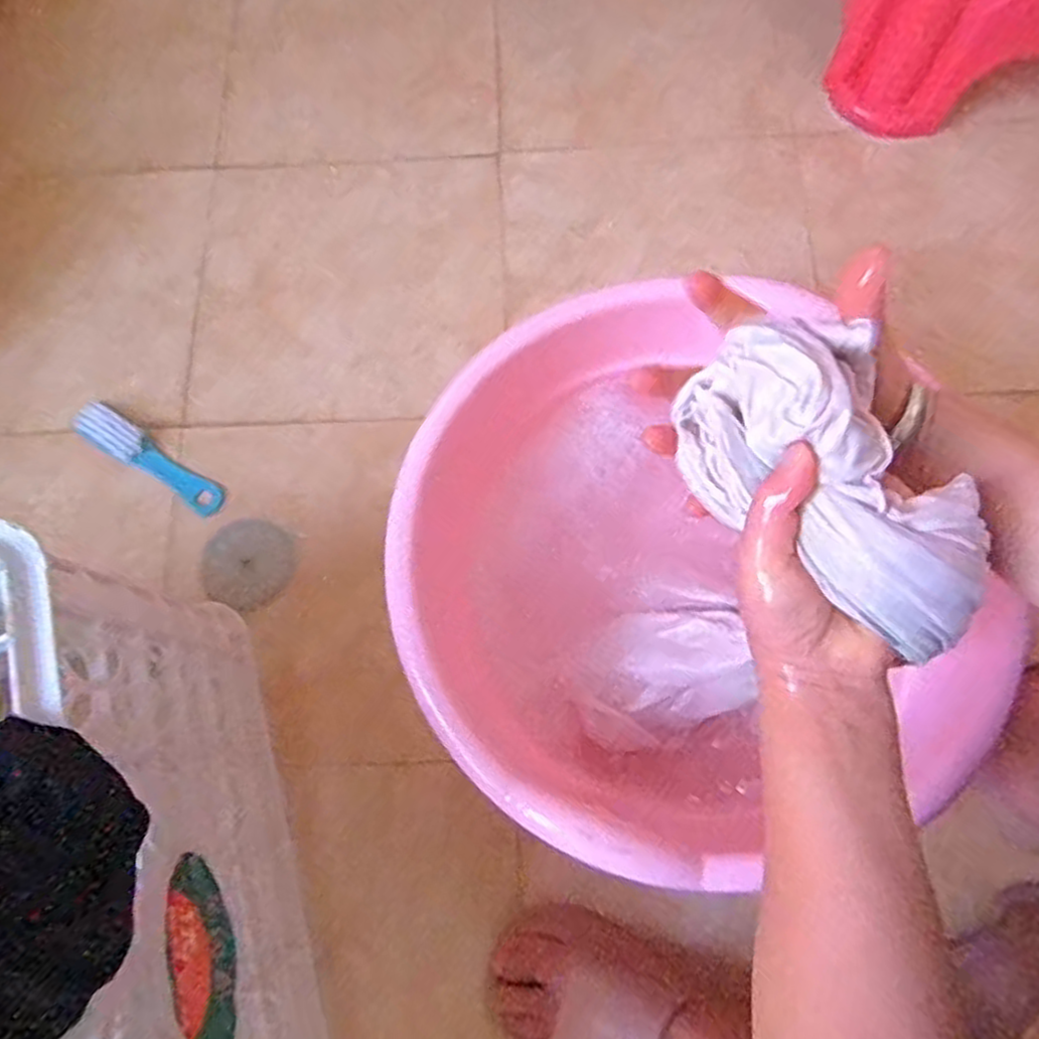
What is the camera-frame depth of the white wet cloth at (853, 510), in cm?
31.0
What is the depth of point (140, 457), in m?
0.64
